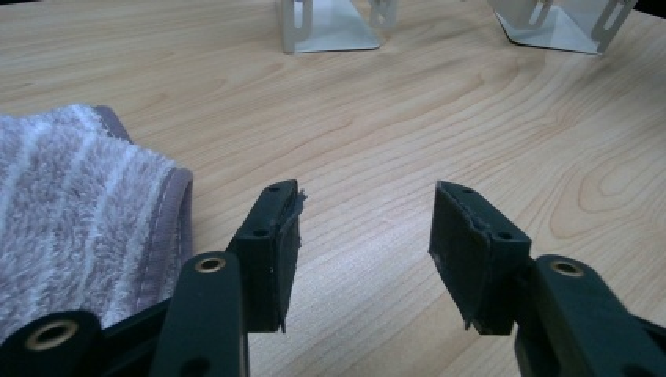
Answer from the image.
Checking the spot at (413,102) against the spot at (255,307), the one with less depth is the spot at (255,307).
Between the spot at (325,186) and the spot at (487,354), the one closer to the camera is the spot at (487,354).
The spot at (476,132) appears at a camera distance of 9 in.
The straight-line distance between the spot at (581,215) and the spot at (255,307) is 7 in.
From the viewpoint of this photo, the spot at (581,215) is 7 in away.
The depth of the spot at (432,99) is 10 in.
